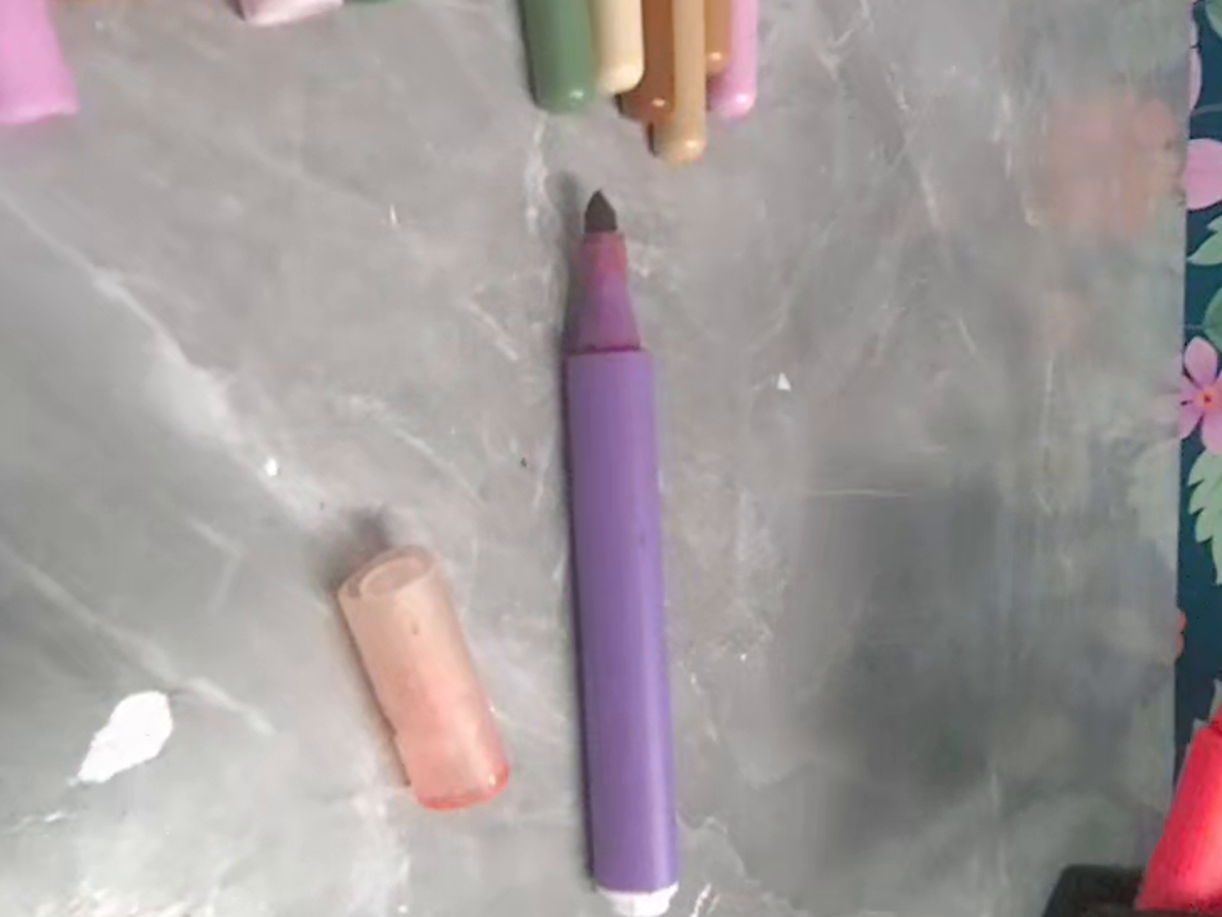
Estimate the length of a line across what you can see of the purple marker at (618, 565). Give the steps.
Physical span ≈ 12.3 cm
Edges: (598, 195), (637, 916)
Span in the image = sqrt((637 - 598)^2 + (916 - 195)^2) = 722 px
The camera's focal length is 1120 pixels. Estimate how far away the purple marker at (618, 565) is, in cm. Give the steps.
Depth = focal length * physical span / span in the image = 1120 * 12.3 / 722 = 19.1 cm
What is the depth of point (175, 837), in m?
0.15
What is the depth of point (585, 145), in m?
0.21
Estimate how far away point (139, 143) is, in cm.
13.9
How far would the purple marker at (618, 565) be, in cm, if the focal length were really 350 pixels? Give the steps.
Depth = focal length * physical span / span in the image = 350 * 12.3 / 722 = 6.0 cm
